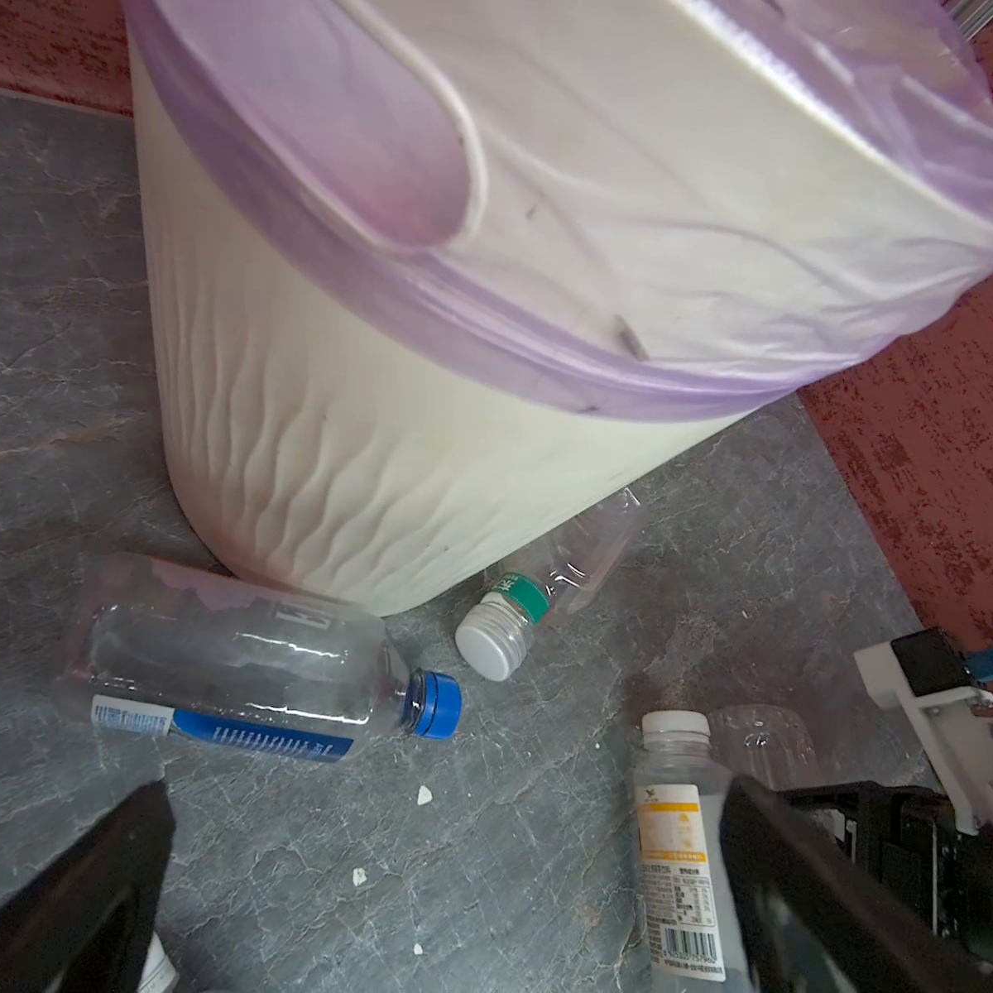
Measured along the approach axis, the fingertips are short of the blue-labelled bottle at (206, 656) by 11.9 cm.
